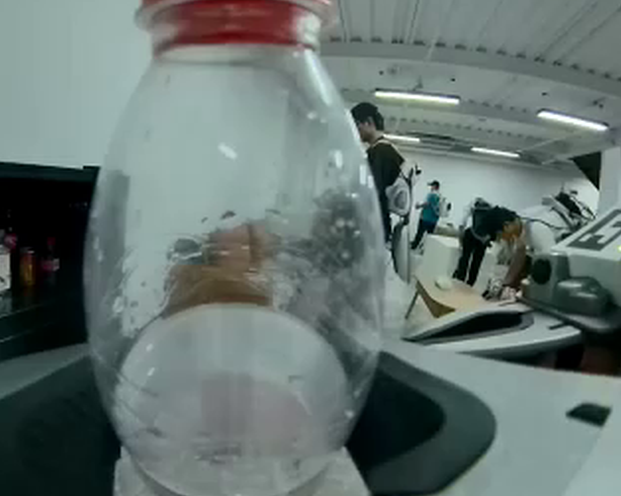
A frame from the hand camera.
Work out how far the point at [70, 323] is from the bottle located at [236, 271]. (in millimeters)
about 1006 millimeters

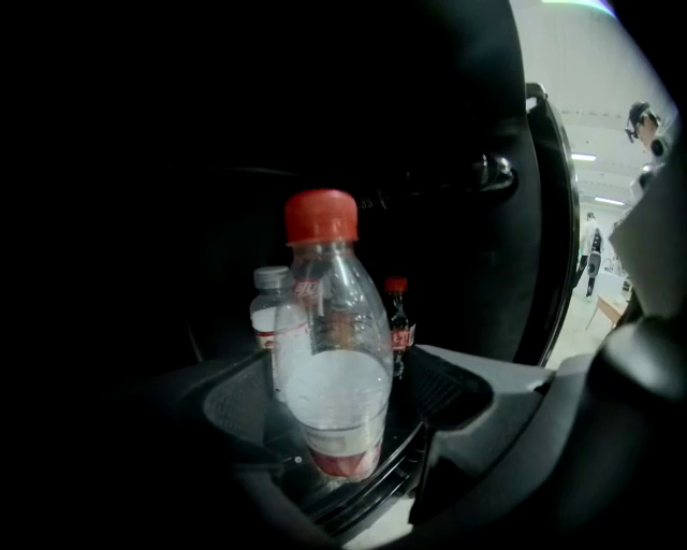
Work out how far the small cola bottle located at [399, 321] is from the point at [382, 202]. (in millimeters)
about 156 millimeters

